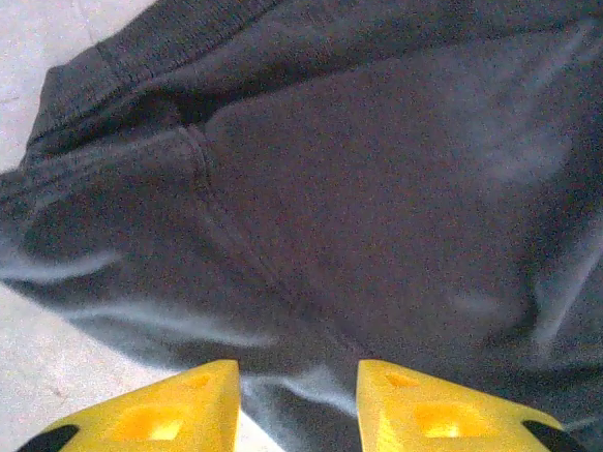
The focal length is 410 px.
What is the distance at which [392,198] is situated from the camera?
163mm

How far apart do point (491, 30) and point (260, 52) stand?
0.297 feet

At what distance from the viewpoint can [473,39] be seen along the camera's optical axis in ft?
0.51

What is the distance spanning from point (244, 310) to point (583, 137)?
154 millimetres

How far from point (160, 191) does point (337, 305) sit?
0.08 meters

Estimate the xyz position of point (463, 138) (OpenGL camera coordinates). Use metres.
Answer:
(0.065, 0.035, -0.163)

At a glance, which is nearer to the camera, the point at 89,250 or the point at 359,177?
the point at 89,250

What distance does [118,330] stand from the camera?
0.12 meters

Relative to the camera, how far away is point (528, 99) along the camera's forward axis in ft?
0.54

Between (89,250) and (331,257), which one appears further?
(331,257)

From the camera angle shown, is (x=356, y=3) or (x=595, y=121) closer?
(x=356, y=3)

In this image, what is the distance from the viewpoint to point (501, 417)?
64 millimetres

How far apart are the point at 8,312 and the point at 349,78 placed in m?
0.15

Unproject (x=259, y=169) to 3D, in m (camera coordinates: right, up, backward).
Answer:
(-0.015, 0.021, -0.148)

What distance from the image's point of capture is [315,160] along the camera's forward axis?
15.4cm

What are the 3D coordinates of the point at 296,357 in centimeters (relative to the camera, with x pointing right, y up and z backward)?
(-0.2, -4.7, -14.6)

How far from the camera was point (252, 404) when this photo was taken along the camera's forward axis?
15.6 centimetres

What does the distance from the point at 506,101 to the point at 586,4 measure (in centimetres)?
4.9

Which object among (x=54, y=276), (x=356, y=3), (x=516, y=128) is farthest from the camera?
(x=516, y=128)

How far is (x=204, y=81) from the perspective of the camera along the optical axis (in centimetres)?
14.0

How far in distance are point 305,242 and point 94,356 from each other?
93 millimetres

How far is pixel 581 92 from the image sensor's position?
6.58 inches

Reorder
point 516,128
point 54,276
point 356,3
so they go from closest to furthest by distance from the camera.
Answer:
1. point 54,276
2. point 356,3
3. point 516,128
